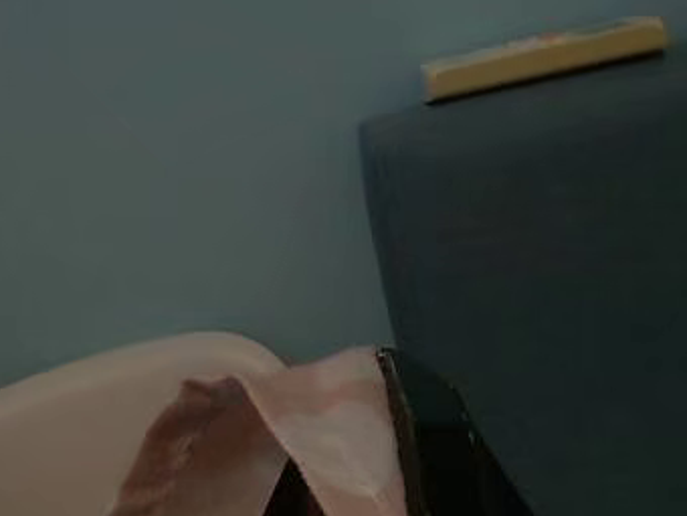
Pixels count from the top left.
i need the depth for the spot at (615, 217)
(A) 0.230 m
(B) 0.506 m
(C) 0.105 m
(B) 0.506 m
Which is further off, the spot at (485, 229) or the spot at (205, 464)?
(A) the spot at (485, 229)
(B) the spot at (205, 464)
(A) the spot at (485, 229)
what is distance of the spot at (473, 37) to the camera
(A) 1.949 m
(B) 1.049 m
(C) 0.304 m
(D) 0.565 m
(D) 0.565 m
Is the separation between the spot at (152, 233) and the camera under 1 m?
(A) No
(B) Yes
(B) Yes
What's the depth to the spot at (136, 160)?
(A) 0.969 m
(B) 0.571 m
(B) 0.571 m
